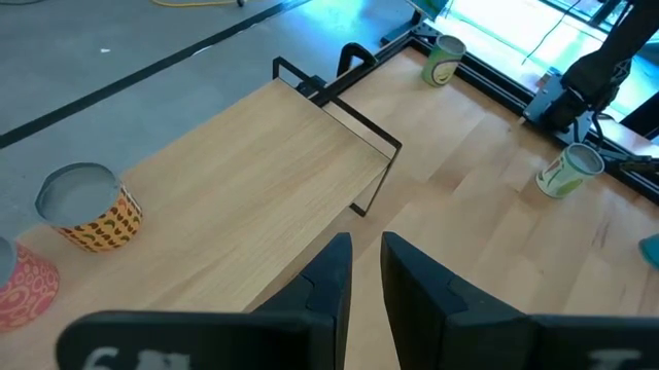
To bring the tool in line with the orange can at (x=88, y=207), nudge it left.
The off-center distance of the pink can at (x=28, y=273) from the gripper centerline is 0.241 meters left.
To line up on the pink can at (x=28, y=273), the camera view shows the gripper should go down.
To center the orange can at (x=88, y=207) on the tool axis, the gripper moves 0.212 meters left and 0.052 meters down.
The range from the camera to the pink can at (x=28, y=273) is 0.250 meters.
